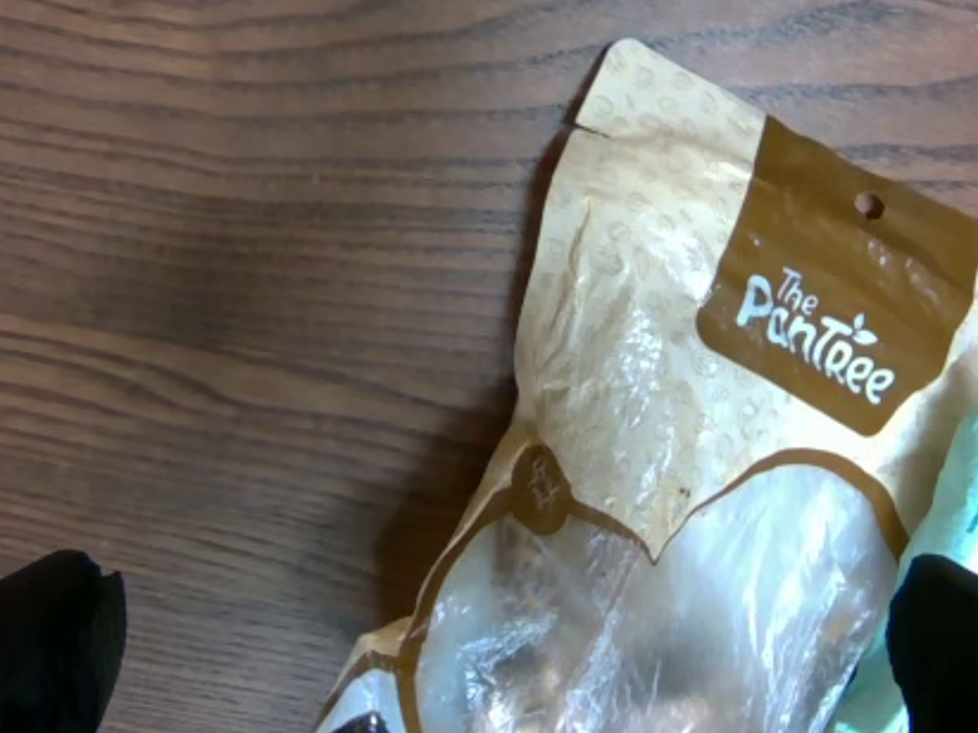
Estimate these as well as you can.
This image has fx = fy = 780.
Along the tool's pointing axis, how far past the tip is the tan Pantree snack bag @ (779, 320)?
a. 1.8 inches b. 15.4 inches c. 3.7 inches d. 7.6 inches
c. 3.7 inches
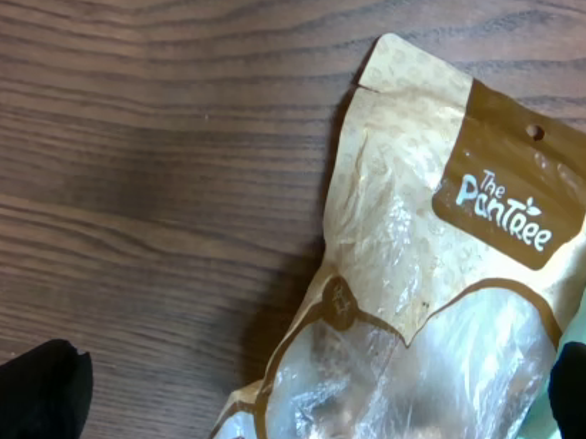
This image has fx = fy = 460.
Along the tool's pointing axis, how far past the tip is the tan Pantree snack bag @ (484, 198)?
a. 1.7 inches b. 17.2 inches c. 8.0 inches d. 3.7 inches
d. 3.7 inches
